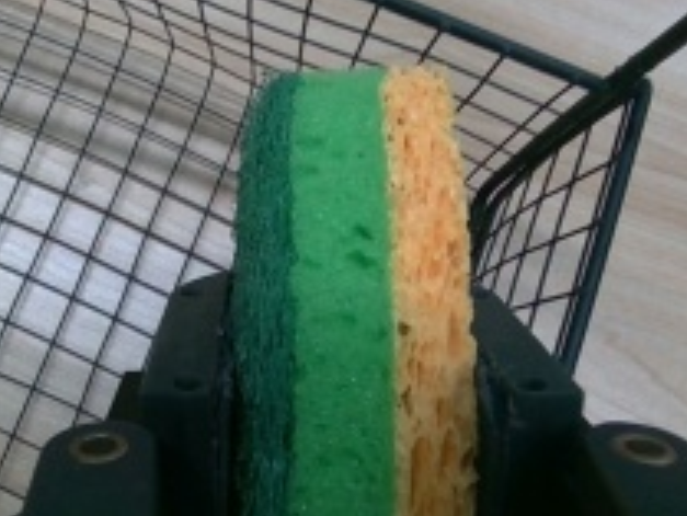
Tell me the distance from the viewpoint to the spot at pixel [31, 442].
175 mm.
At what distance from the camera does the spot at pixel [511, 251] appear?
206 mm.
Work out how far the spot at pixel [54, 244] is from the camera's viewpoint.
187 mm.
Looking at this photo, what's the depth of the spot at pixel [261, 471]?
72 mm.
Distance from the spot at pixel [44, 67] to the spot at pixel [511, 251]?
142 mm.
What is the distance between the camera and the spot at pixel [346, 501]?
69 mm.
